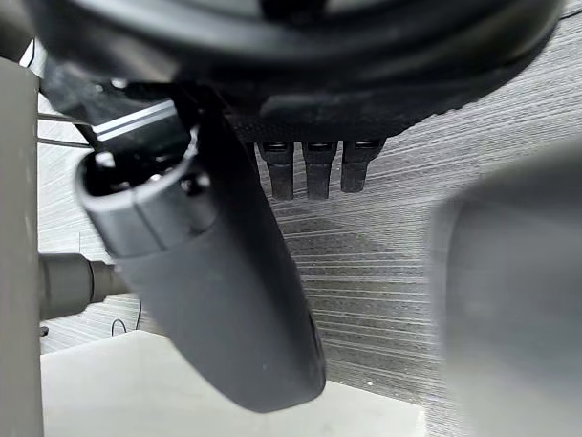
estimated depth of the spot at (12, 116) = 218 mm
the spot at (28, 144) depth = 229 mm
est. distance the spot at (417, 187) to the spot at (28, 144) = 586 mm
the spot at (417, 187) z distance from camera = 585 mm
